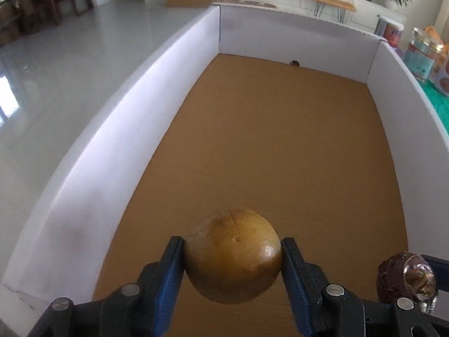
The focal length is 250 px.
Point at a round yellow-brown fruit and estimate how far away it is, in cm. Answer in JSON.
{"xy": [233, 260], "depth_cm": 9.9}
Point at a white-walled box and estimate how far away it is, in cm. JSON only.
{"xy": [171, 84], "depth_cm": 27.3}
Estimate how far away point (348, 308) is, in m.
0.07
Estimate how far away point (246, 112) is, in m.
0.31
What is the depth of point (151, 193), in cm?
23.6
